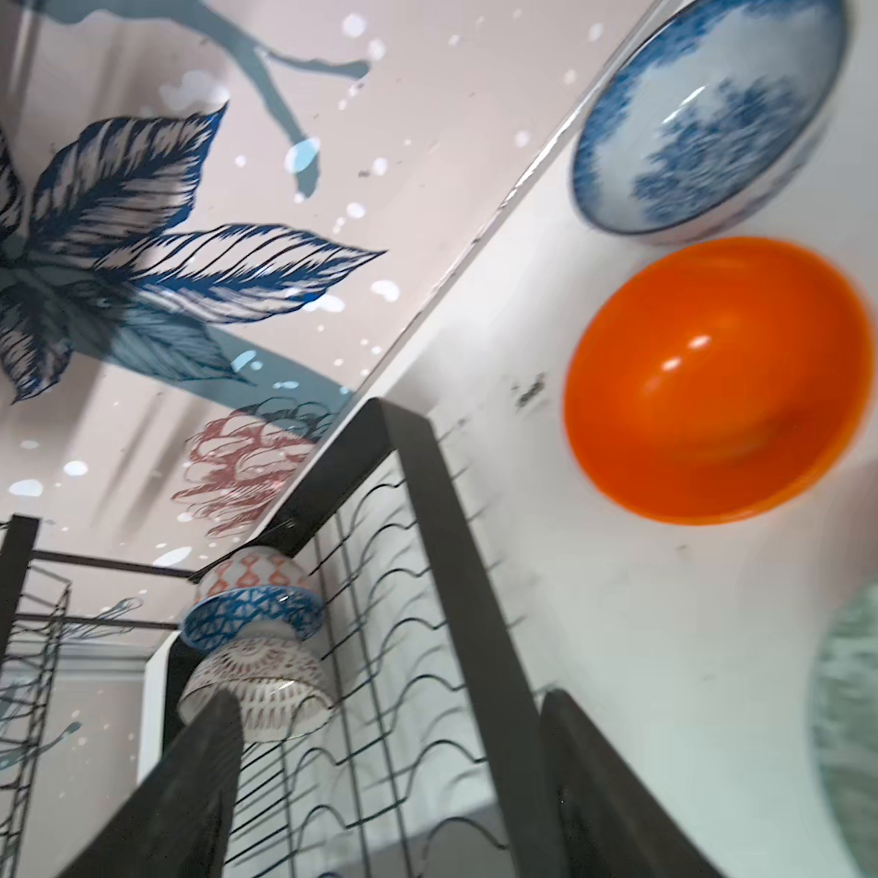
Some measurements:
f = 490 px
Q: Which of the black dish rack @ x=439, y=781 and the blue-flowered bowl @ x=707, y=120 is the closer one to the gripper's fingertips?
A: The black dish rack
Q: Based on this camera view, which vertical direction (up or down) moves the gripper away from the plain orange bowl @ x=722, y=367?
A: Down
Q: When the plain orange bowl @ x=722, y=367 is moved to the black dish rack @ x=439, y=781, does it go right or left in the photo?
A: Left
